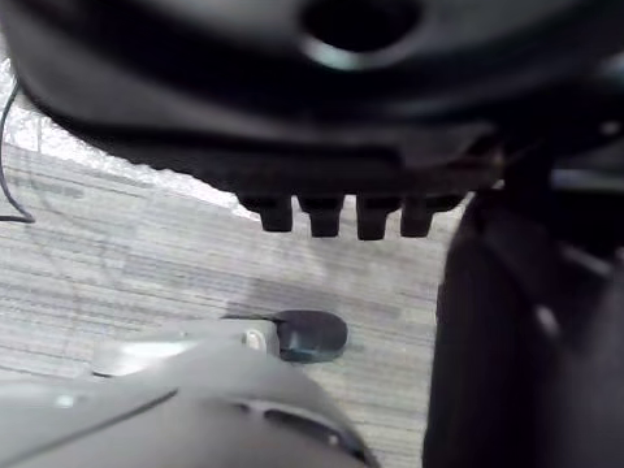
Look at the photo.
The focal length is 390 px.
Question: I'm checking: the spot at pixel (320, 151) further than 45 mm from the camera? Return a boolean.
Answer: true

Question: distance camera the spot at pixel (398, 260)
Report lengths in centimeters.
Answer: Depth: 62.4 cm.

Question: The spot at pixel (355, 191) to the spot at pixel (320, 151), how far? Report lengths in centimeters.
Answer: About 1.7 cm.

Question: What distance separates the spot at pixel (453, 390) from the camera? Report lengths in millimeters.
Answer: The depth is 68 mm.

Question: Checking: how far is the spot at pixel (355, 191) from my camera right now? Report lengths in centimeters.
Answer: It's 7.5 cm away.

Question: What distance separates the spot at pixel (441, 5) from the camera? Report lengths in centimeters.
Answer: 4.4 cm or so.

